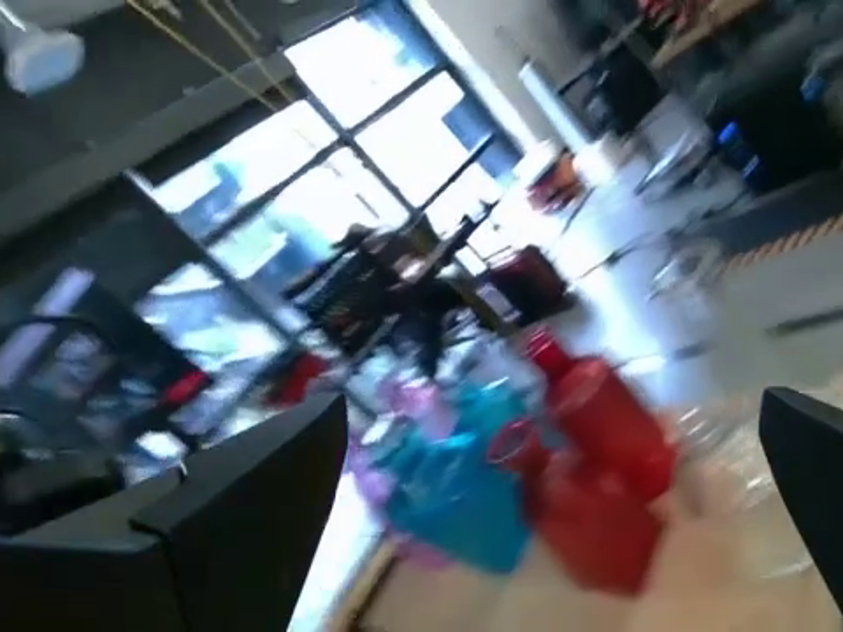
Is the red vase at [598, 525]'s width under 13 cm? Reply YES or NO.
YES
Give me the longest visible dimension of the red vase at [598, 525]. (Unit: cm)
11.9 cm
